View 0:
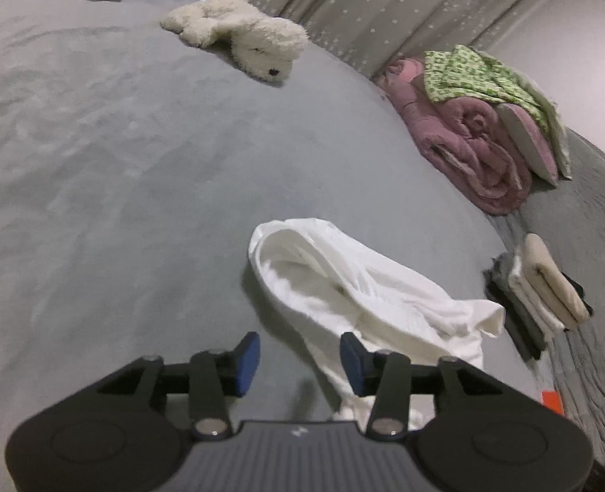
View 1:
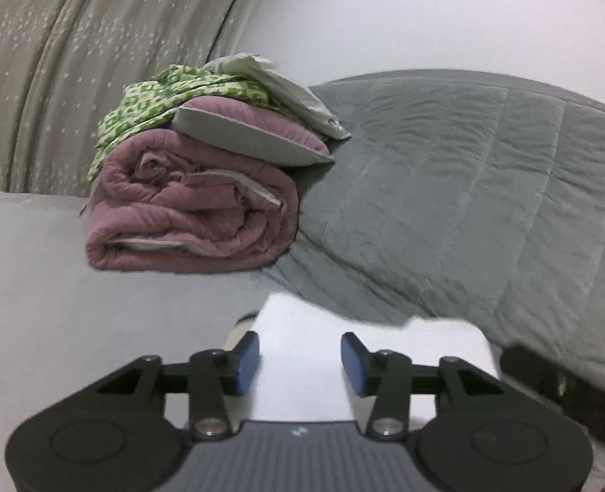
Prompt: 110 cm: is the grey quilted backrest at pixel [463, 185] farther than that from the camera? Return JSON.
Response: {"estimate": false}

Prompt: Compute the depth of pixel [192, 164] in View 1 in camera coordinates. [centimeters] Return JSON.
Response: {"estimate_cm": 64.1}

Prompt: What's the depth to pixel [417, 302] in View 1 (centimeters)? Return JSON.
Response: {"estimate_cm": 50.5}

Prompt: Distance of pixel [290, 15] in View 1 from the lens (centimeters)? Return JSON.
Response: {"estimate_cm": 139.9}

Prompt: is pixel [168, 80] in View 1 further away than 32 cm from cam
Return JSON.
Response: {"estimate": true}

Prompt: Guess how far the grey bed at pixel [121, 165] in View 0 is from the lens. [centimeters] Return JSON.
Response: {"estimate_cm": 18.4}

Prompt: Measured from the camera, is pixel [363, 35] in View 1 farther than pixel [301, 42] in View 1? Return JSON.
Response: {"estimate": false}

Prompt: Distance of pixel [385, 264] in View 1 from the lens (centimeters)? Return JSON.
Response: {"estimate_cm": 56.9}

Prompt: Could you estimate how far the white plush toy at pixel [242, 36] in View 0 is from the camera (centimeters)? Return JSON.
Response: {"estimate_cm": 39.8}

